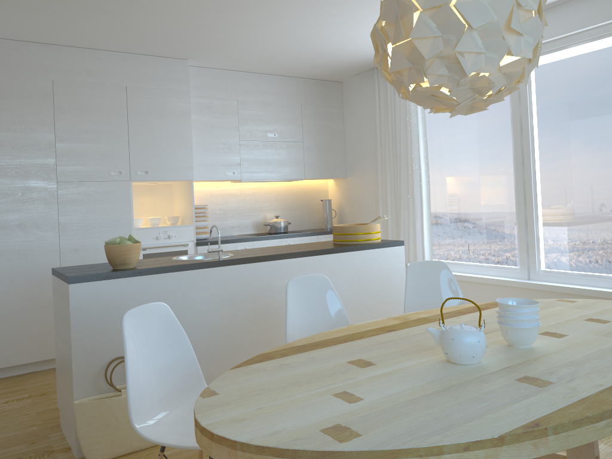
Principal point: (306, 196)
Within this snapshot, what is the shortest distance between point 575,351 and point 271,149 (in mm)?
4302

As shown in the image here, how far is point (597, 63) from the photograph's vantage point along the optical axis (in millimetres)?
3918

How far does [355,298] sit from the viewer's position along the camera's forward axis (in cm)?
381

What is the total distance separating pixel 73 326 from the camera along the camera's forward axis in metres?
2.77

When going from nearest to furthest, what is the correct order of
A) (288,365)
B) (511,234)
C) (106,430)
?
(288,365) < (106,430) < (511,234)

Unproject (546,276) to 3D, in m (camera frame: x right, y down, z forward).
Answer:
(1.95, 0.65, 4.28)

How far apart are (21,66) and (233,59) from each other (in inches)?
72.3

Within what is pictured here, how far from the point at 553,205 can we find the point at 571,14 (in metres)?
1.47

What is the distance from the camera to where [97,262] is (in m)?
4.56

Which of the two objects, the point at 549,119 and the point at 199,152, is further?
the point at 199,152

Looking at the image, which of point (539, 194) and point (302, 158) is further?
point (302, 158)

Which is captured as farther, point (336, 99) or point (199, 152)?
point (336, 99)

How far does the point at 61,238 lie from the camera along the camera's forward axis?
441 centimetres

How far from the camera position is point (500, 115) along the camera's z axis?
4.63 m

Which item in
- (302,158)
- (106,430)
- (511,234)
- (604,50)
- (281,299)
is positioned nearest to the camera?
(106,430)

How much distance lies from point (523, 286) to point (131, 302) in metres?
3.09

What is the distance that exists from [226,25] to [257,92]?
1561mm

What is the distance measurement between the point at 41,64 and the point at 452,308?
3780 mm

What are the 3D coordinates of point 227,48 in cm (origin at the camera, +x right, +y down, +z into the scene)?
(-71, -133, 476)

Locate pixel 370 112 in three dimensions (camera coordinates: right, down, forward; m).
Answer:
(0.72, -0.94, 5.94)

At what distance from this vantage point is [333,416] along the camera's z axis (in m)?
1.36

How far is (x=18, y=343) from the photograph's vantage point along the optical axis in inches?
166

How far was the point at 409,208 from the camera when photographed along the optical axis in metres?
5.32
